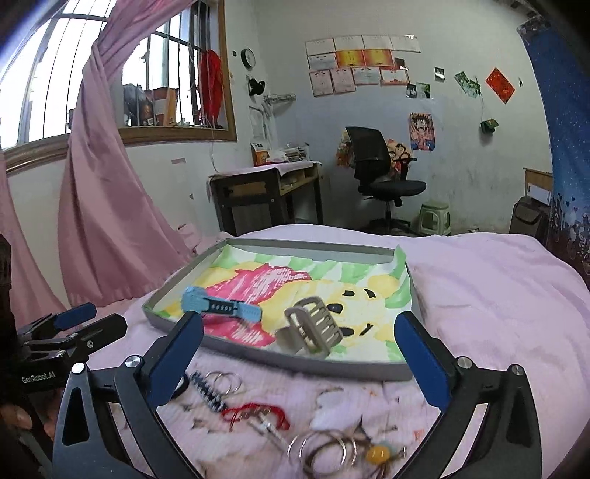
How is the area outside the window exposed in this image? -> Very bright and overexposed
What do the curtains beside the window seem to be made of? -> Thin fabric
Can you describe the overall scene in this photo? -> A gripper reaches over a bed with a pale pink cover, where a tray with a colourful cartoon lining holds a hair claw clip and a blue watch. Bracelets and other small accessories lie in front of the tray. Behind the bed are a barred window with pink curtains, a desk, a black office chair and a wall with papers stuck on it.
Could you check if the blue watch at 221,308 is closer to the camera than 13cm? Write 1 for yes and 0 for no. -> 0
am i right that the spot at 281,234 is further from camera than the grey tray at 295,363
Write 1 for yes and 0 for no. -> 1
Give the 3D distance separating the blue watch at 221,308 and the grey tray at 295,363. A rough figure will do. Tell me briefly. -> The blue watch at 221,308 and the grey tray at 295,363 sit about 12cm from each other.
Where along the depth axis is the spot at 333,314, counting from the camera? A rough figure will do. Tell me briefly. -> The distance between the lens and the spot at 333,314 is 29cm.
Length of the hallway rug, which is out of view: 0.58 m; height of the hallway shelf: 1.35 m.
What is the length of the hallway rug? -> The hallway rug is 0.58 m long.
